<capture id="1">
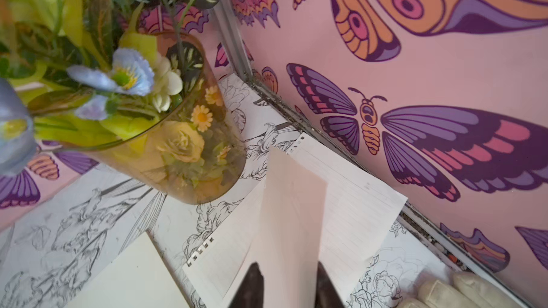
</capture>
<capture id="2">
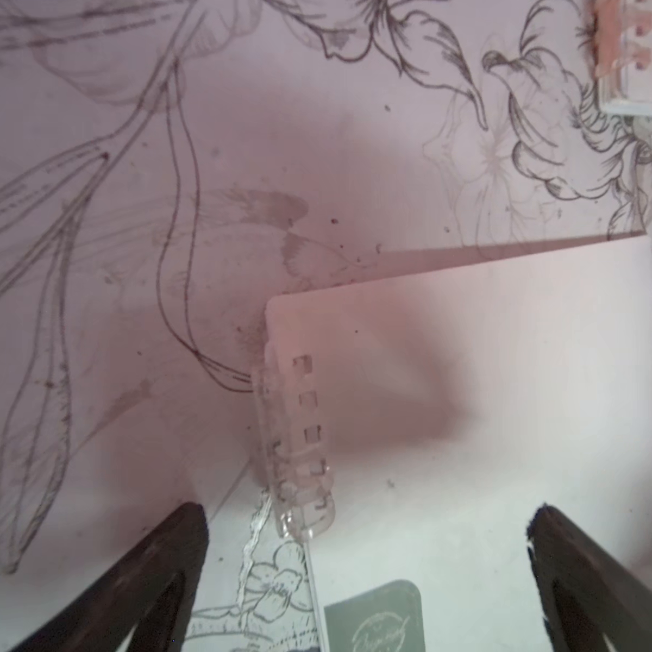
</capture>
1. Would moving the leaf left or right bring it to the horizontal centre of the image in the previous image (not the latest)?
Right.
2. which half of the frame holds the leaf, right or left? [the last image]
Right.
